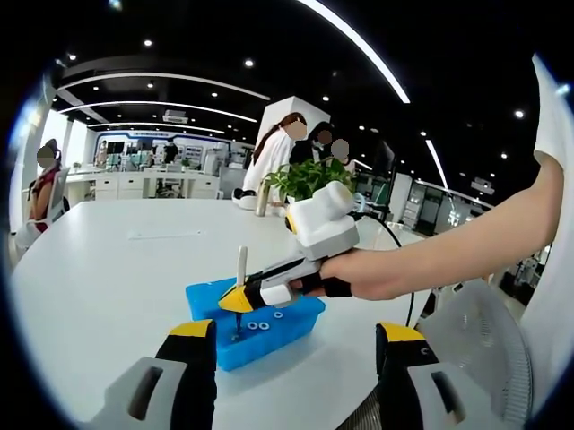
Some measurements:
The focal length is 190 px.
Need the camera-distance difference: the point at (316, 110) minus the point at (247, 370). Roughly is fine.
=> 2.63 m.
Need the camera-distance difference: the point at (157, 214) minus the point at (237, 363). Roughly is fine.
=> 0.43 m.
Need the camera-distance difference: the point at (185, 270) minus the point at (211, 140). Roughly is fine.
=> -4.03 m.
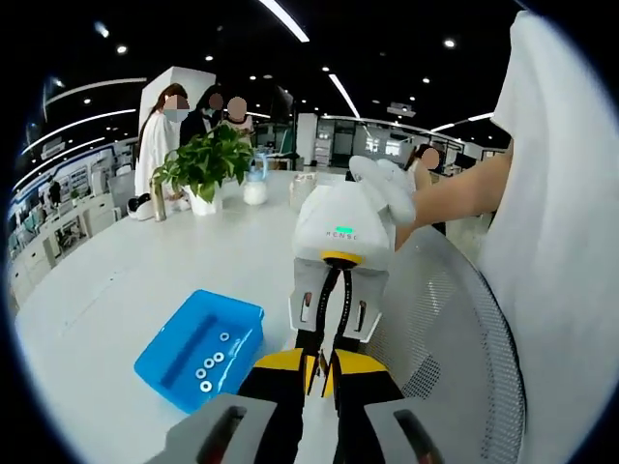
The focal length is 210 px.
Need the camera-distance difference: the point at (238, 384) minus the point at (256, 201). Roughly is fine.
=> -0.57 m.
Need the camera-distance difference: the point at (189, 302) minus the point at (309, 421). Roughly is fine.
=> 0.08 m.
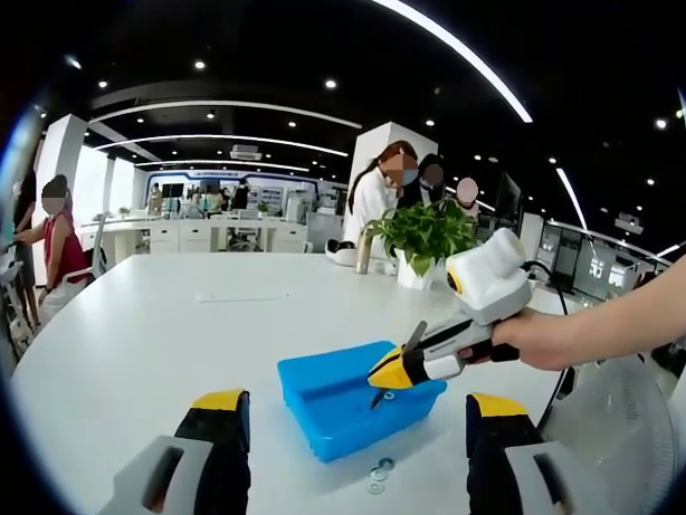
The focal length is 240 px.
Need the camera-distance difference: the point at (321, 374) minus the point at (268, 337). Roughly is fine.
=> -0.11 m.
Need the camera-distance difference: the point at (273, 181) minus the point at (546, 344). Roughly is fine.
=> 4.81 m.
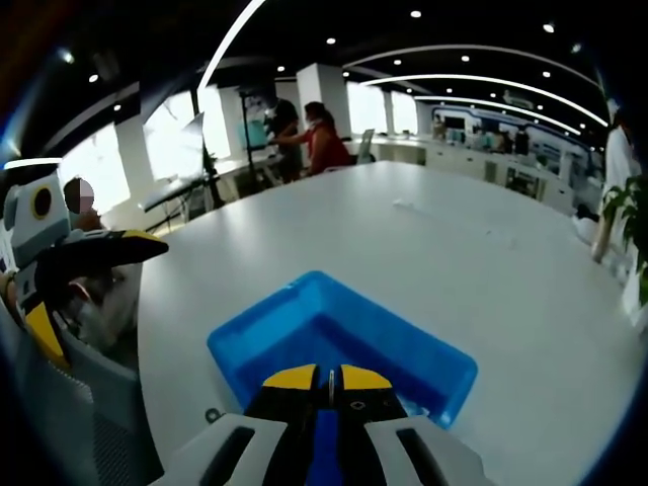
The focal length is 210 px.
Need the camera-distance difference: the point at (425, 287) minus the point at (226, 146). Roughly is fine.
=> -3.03 m.
